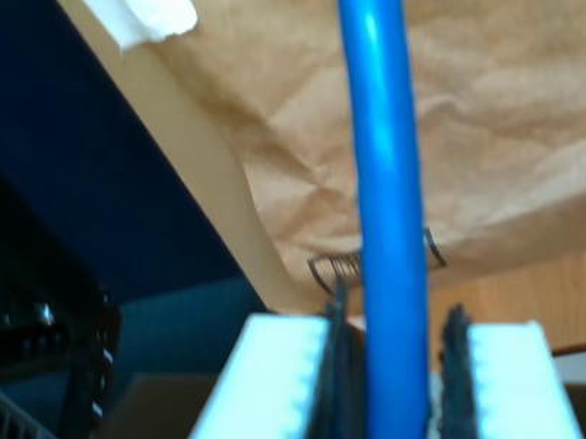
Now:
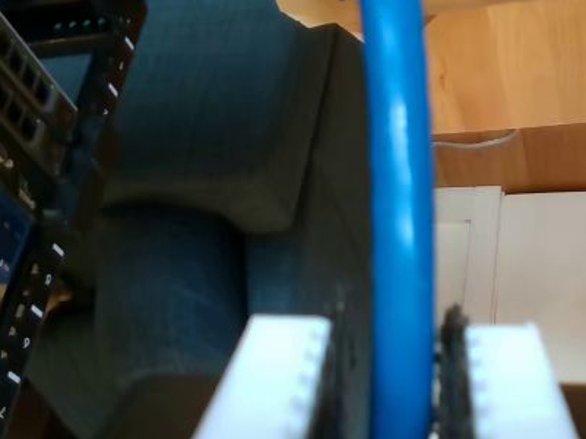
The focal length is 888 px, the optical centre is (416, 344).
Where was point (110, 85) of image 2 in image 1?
[92, 404]
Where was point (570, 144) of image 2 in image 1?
hidden
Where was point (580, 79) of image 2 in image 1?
[565, 309]
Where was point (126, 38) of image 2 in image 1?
[104, 351]
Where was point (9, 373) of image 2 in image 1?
out of view
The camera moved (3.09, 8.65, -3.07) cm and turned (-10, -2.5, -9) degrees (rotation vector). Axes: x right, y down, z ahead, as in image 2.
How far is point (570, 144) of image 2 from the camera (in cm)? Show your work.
Same point in image 1: hidden, so can't triangulate
Estimated depth ≈ 208.4 cm
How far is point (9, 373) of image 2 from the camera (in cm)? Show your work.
Same point in image 1: out of view, so can't triangulate
Estimated depth ≈ 52.0 cm
